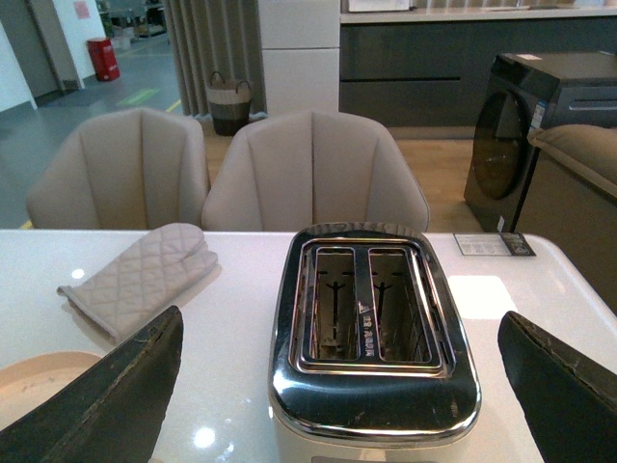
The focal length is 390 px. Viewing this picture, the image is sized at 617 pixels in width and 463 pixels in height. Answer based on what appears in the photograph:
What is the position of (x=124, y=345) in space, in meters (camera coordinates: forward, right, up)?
(0.081, -0.039, -0.023)

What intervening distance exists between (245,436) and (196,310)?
0.223 metres

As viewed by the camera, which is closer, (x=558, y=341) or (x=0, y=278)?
(x=558, y=341)

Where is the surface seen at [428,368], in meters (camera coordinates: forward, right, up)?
(0.272, 0.085, -0.095)

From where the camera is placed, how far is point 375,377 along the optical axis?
0.266 metres

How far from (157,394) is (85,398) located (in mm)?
20

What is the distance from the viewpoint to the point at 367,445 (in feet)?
0.774

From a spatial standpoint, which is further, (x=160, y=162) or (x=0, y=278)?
(x=160, y=162)

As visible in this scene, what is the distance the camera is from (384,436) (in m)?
0.234

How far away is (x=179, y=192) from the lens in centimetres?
92.4

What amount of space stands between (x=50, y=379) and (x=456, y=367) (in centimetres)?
47.6

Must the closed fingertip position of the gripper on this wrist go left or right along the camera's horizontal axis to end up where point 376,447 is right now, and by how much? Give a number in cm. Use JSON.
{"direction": "right", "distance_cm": 3.4}

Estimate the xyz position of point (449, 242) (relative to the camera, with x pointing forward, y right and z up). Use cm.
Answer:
(73.4, 27.0, -1.3)

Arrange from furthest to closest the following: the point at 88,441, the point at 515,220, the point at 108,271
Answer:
the point at 515,220 > the point at 108,271 > the point at 88,441

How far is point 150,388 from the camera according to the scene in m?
0.082

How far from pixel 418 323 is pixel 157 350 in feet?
0.921

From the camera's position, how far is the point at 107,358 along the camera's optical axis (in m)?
0.078

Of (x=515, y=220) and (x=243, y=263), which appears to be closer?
(x=243, y=263)

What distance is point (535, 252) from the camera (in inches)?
27.66

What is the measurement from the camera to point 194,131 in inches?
35.48

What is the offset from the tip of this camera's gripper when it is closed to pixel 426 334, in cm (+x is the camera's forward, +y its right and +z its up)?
(20.5, 8.6, -5.6)

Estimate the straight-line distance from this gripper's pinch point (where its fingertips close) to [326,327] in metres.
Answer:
0.349

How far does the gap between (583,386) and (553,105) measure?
1.723 meters

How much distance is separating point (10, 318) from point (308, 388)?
1.814 ft

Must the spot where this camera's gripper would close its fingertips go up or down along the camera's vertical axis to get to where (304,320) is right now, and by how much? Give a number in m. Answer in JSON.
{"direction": "down", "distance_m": 0.047}

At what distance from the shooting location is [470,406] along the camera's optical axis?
0.246m

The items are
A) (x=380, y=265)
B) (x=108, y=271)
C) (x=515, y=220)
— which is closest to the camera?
(x=380, y=265)
